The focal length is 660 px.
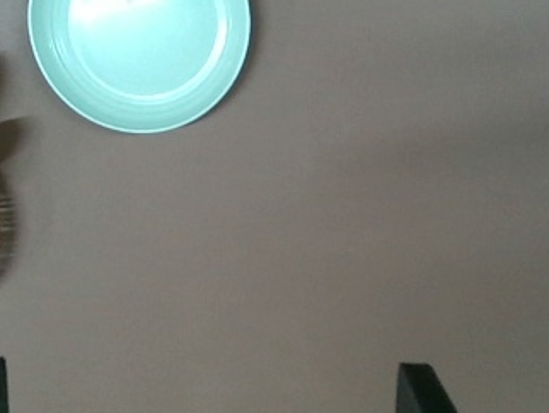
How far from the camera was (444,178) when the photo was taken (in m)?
0.64

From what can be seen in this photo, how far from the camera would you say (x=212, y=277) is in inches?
26.34

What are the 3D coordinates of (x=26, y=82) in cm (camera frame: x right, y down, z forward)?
(-23.5, -11.7, 60.7)

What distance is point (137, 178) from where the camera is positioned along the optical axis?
637 mm

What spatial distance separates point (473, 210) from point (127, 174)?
1.107 ft

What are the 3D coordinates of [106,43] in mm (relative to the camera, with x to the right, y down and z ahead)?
(-155, -150, 592)

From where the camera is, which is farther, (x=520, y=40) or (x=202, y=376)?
(x=202, y=376)

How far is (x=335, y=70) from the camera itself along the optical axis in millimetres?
608

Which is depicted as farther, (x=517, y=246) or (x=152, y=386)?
(x=152, y=386)

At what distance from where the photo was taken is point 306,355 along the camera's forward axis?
69.7 cm

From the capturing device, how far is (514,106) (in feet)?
2.04

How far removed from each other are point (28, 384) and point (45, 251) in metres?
0.15

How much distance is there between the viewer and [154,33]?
0.59 meters

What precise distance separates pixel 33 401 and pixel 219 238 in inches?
10.84

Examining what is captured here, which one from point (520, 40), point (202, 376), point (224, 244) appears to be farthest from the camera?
point (202, 376)

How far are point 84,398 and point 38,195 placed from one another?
22.7 centimetres

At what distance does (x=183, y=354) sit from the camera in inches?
27.37

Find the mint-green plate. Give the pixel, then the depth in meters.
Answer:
(140, 19), 0.586 meters
